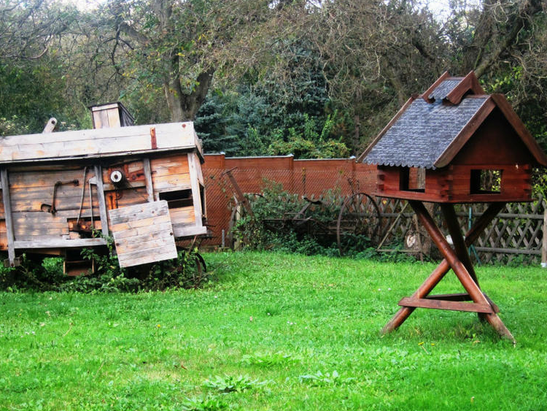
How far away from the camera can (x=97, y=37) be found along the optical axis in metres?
19.9

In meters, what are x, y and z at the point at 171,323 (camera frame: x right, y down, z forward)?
(-1.29, 1.50, 8.38)

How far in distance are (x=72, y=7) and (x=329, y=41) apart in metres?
8.55

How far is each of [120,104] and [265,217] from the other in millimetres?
5661

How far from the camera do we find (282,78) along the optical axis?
608 inches

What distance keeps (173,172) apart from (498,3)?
713cm

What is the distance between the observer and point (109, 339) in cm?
731

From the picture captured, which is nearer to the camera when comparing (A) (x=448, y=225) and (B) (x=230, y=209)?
(A) (x=448, y=225)

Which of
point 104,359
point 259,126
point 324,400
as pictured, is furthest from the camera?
point 259,126

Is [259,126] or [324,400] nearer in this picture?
[324,400]

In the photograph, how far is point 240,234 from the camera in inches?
668

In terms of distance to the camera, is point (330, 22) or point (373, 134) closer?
point (330, 22)

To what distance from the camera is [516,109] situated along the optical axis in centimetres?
1535

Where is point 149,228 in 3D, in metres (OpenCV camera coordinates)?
(-2.11, 0.39, 11.22)

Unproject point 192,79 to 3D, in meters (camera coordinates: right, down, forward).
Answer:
(-2.13, -3.29, 17.20)

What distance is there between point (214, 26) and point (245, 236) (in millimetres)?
5282

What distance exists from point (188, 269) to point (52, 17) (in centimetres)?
1021

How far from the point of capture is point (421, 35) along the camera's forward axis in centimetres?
1554

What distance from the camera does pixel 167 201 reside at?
11.4m

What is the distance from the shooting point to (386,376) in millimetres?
5385

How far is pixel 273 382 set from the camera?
211 inches

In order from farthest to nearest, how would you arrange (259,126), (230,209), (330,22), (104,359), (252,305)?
1. (259,126)
2. (230,209)
3. (330,22)
4. (252,305)
5. (104,359)

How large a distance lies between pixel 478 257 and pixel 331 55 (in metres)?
5.67
